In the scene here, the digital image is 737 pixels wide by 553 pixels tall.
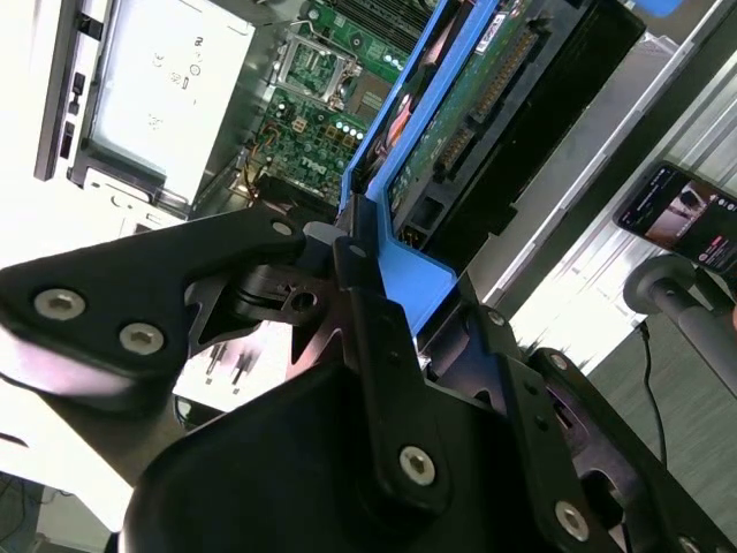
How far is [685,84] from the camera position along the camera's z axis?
0.274 metres

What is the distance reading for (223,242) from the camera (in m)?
0.094

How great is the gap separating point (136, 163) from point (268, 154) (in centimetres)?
15.5

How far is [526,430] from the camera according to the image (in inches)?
3.23

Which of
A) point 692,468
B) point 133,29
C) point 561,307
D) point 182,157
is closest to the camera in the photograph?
point 133,29

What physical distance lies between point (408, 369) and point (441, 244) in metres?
0.060

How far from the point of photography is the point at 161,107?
298 millimetres

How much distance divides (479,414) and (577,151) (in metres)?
0.314

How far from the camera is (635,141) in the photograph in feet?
0.961

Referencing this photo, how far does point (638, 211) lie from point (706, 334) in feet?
0.484

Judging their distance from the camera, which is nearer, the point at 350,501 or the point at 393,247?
the point at 350,501

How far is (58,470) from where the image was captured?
7.1cm

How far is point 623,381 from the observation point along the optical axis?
69.77 inches

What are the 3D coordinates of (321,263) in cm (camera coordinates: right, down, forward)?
(-1.1, -0.3, 11.2)

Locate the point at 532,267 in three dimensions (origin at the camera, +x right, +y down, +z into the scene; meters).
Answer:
(0.124, -0.004, 0.341)

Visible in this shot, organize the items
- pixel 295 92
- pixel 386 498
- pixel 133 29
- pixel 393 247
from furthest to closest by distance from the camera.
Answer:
pixel 295 92
pixel 133 29
pixel 393 247
pixel 386 498

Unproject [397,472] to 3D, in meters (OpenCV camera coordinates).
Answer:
(0.004, 0.027, 0.062)

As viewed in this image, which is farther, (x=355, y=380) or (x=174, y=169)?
(x=174, y=169)

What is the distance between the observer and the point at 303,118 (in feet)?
1.429

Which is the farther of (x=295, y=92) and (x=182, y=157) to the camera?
(x=295, y=92)

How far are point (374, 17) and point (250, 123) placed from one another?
14.9 cm

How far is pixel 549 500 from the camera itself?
0.070m
